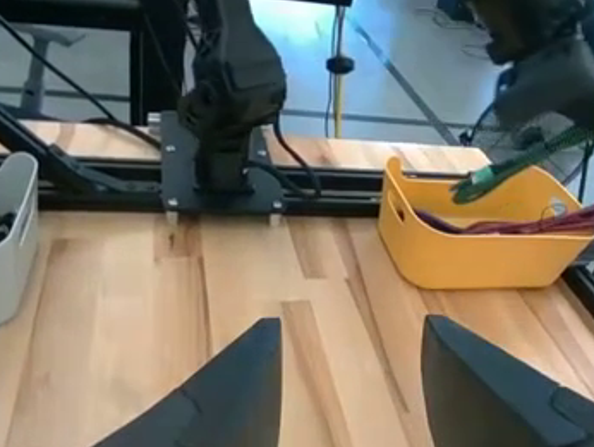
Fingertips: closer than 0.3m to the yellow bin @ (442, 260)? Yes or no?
no
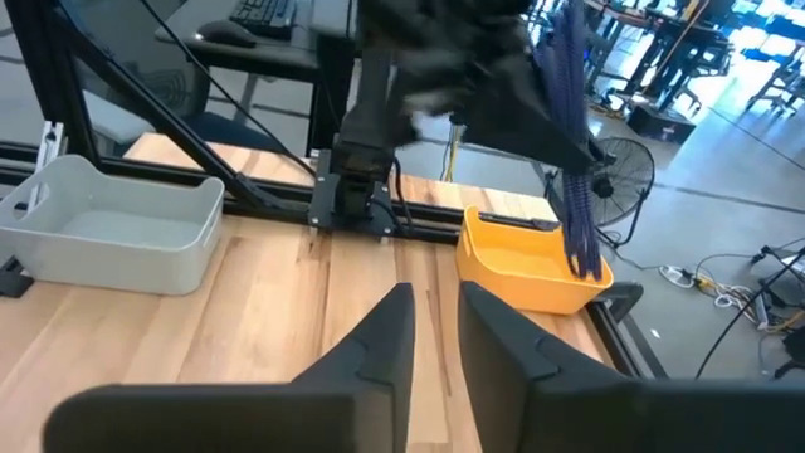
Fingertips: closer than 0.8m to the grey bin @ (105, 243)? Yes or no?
yes
